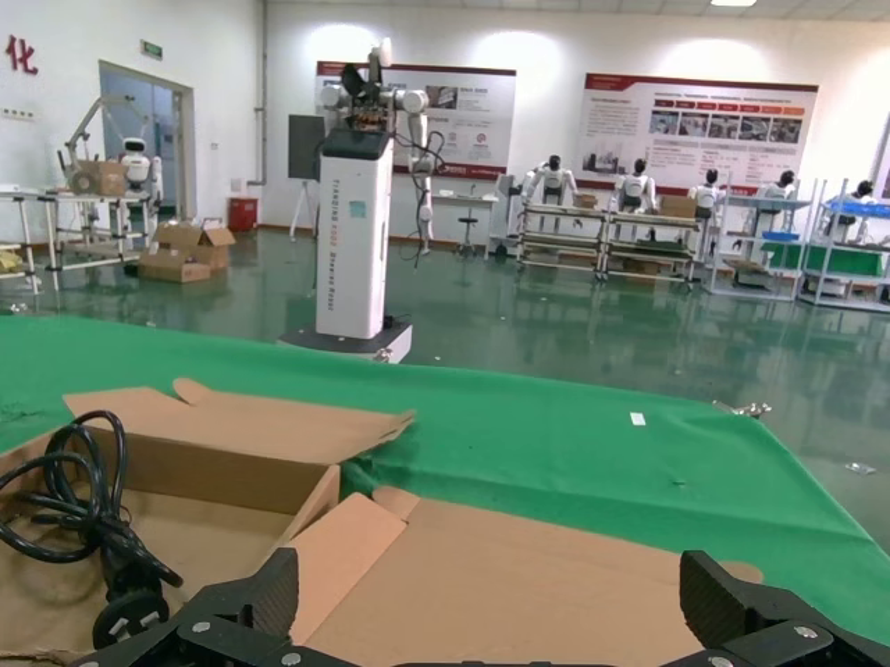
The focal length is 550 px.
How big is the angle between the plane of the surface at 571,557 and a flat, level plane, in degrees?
~2 degrees
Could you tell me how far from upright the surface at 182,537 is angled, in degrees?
~89 degrees
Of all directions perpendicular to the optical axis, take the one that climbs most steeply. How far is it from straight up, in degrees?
~15 degrees
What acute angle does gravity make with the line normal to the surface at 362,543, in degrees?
~42 degrees
